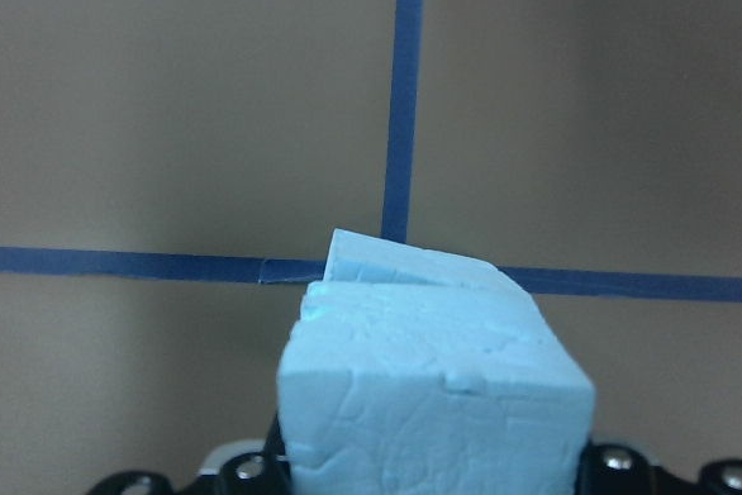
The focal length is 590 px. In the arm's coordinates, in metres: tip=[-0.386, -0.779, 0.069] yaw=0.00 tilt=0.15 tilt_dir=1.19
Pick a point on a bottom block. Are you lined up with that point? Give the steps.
Bottom block: pixel (403, 262)
Spot straight below the gripper: (414, 404)
Gap right in the picture ≈ 0.002 m
Gap up in the picture ≈ 0.034 m
Picture right, in the arm's axes = (cos(yaw), sin(yaw)) = (cos(0.00), sin(0.00)) = (1.000, 0.000)
Picture up, in the arm's axes = (-sin(yaw), cos(yaw)) = (0.000, 1.000)
Move = gap right × picture right + gap up × picture up = 0.002 × (1.000, 0.000) + 0.034 × (0.000, 1.000) = (0.002, 0.034) m
Goal = tip + move = (-0.386, -0.779) + (0.002, 0.034) = (-0.384, -0.745) m
Length of the move = √(0.002² + 0.034²) = 0.034 m
Lined up (within 0.02 m)? 0.034 ≥ 0.02, so no
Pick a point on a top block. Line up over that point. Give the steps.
Top block: pixel (436, 394)
Spot straight below the gripper: (414, 404)
Gap right in the picture ≈ 0.001 m
Gap up in the picture ≈ 0.014 m
Picture right, in the arm's axes = (cos(yaw), sin(yaw)) = (cos(0.00), sin(0.00)) = (1.000, 0.000)
Picture up, in the arm's axes = (-sin(yaw), cos(yaw)) = (0.000, 1.000)
Move = gap right × picture right + gap up × picture up = 0.001 × (1.000, 0.000) + 0.014 × (0.000, 1.000) = (0.001, 0.014) m
Goal = tip + move = (-0.386, -0.779) + (0.001, 0.014) = (-0.385, -0.765) m
Length of the move = √(0.001² + 0.014²) = 0.014 m
Lined up before the move (within 0.02 m)? 0.014 < 0.02, so yes
